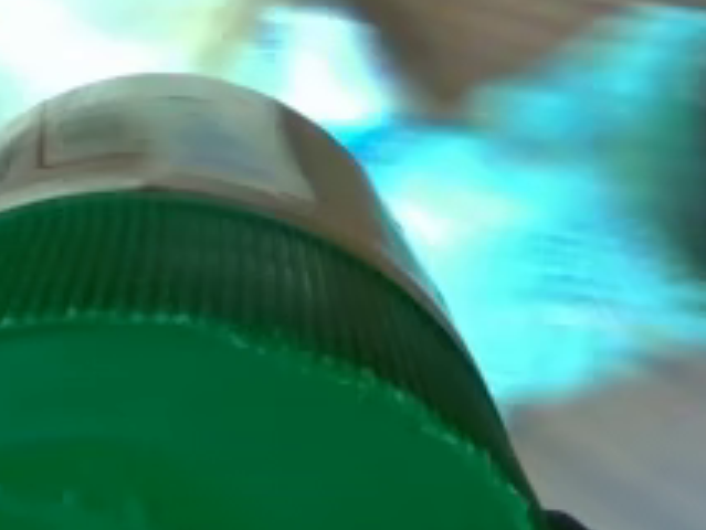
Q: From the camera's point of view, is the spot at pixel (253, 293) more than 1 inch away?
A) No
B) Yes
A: B
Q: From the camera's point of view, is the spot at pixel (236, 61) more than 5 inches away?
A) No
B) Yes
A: B
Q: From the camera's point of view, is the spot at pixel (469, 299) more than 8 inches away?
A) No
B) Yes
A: B
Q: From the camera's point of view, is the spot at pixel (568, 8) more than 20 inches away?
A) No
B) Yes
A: A
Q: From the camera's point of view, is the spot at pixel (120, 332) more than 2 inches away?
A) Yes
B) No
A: A
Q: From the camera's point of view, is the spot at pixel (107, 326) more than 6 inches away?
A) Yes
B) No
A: B
